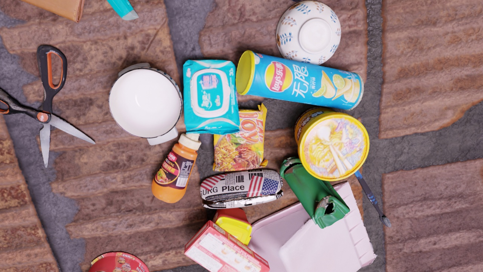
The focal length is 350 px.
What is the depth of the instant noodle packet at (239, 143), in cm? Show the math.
Edge pixels: (240, 109), (240, 170)
Real size parallel to the image plane: about 11.5 cm
Apparent size = 170 - 109 = 61 px
Distance from the camera = focal length * real size / apparent size = 350 * 11.5 / 61 = 66.0 cm
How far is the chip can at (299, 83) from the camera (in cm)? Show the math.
Edge pixels: (236, 71), (363, 89)
Real size parallel to the image plane: about 21.9 cm
Apparent size = sqrt((363 - 236)^2 + (89 - 71)^2) = 128 px
Distance from the camera = focal length * real size / apparent size = 350 * 21.9 / 128 = 59.9 cm
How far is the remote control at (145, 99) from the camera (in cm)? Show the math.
Edge pixels: (148, 63), (148, 143)
Real size parallel to the image plane: about 14.5 cm
Apparent size = 143 - 63 = 80 px
Distance from the camera = focal length * real size / apparent size = 350 * 14.5 / 80 = 63.4 cm
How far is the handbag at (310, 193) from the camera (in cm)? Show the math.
Edge pixels: (289, 157), (336, 221)
Real size parallel to the image plane: about 14.8 cm
Apparent size = sqrt((336 - 289)^2 + (221 - 157)^2) = 79 px
Distance from the camera = focal length * real size / apparent size = 350 * 14.8 / 79 = 65.6 cm
